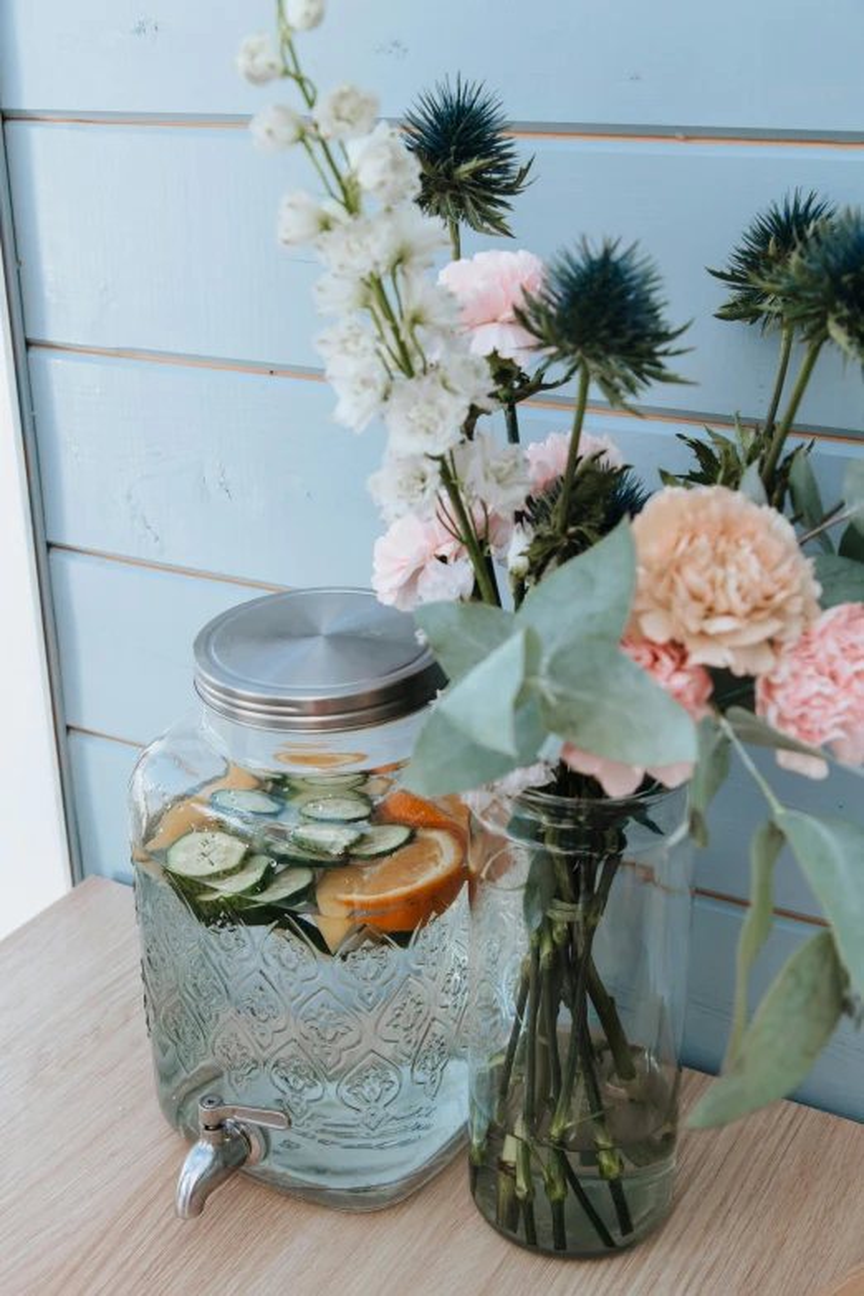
**Question:** Does a 3.8 centimetres opening suffice to grasp the peach carnation near (720, 578) across its width? (yes/no)
**Answer:** no

**Question:** Not the pixel distance, the real one: how far is the pink carnation near (676, 687) from the cucumber slice near (204, 854)? Answer in centimetres. Number only.
**Answer:** 30

**Question:** how long is the thing, the cucumber slice near (204, 854)
Answer in centimetres. Number only.
**Answer:** 4

**Question:** How long is the orange slice near (398, 884), measured along its longest visible side? Answer in centimetres. Number only.
**Answer:** 7

**Question:** Who is nearer to the camera, the orange slice near (398, 884) or the peach carnation near (720, 578)?
**Answer:** peach carnation

